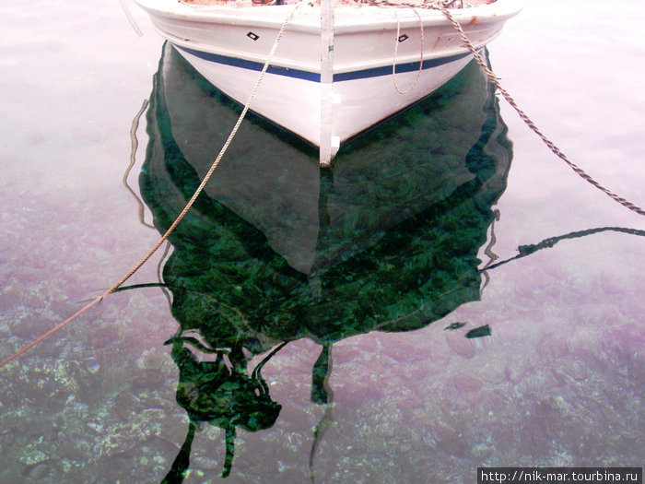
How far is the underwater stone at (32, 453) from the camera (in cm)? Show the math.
Edges: (19, 457), (49, 457)
Real span ≈ 16.8 cm
Span in pixels = 49 − 19 = 30 px
Focal length ≈ 440 px
Depth = focal length × real span / span in pixels = 440 × 16.8 / 30 = 246.4 cm
